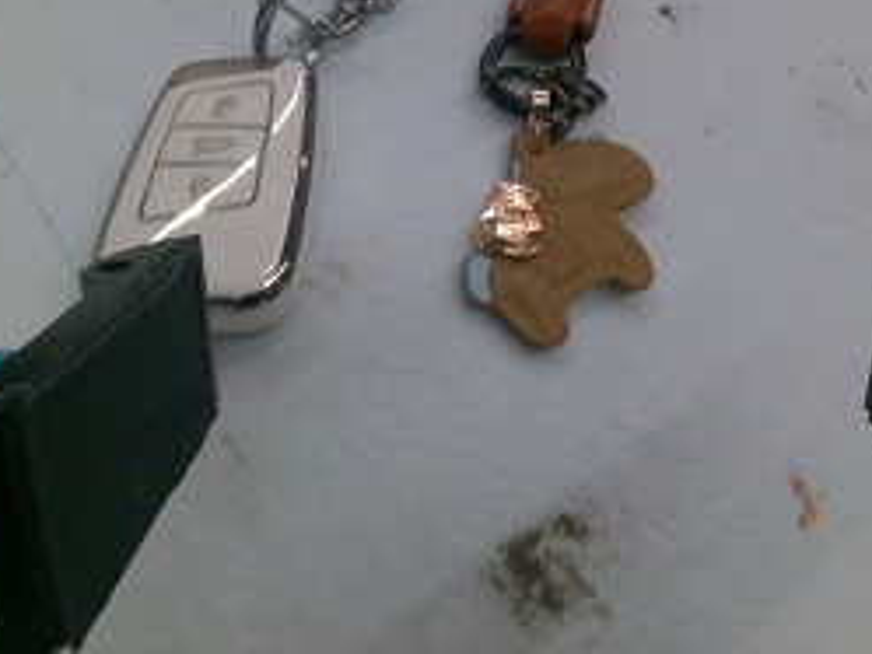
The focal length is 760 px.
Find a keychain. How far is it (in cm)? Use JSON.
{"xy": [555, 243], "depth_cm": 17.2}
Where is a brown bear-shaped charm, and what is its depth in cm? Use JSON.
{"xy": [586, 173], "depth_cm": 18.2}
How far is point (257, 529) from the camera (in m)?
0.14
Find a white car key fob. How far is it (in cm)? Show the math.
Location: (215, 183)
Edge pixels: (126, 173), (305, 203)
Size in the image = √((305 − 126)² + (203 − 173)²) = 181 px
Actual size ≈ 3.8 cm
Distance from the camera = focal length × actual size / size in the image = 760 × 3.8 / 181 = 16.0 cm
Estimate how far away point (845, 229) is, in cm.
19.0
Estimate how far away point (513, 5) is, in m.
0.20
